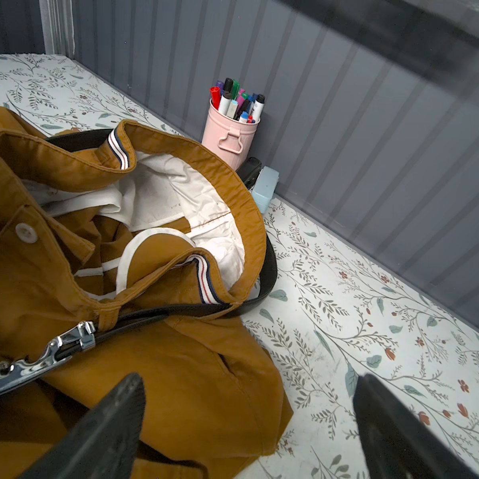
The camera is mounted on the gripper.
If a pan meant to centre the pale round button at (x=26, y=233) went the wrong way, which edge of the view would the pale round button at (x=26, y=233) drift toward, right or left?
left
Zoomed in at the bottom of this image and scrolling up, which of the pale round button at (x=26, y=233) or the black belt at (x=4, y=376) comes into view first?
the black belt
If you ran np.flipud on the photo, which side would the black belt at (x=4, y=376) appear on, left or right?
left
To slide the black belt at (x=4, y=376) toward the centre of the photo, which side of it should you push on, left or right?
left
